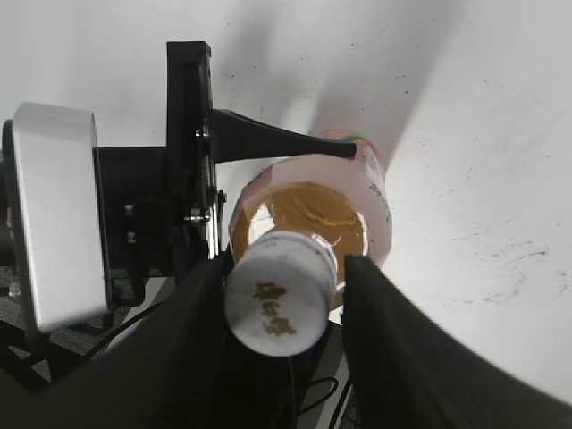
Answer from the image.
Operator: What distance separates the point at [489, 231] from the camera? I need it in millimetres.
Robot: 313
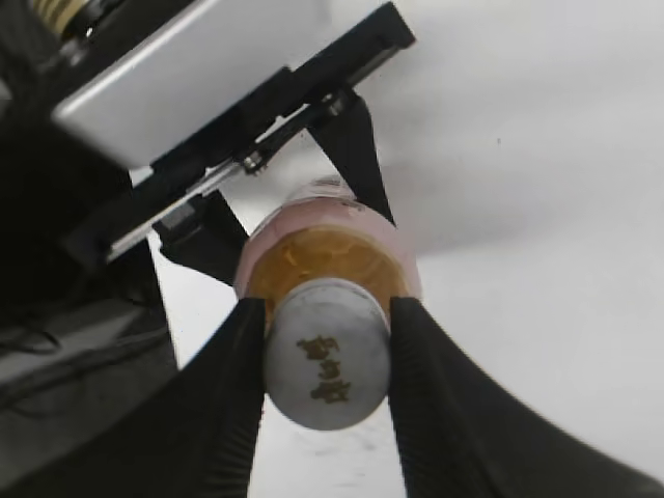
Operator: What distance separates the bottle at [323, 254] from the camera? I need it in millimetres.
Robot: 147
